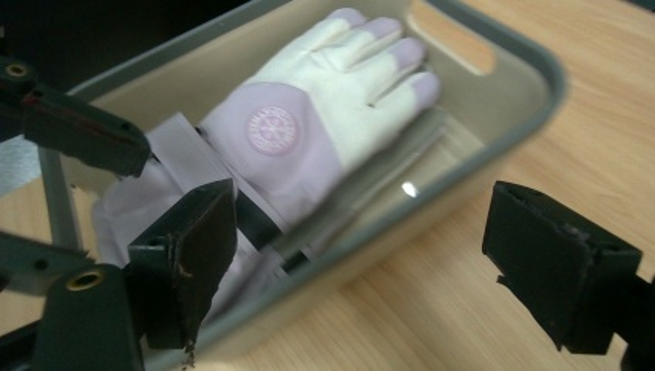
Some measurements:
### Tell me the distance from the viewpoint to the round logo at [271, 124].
0.196 m.

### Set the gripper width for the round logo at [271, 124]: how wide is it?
0.029 m.

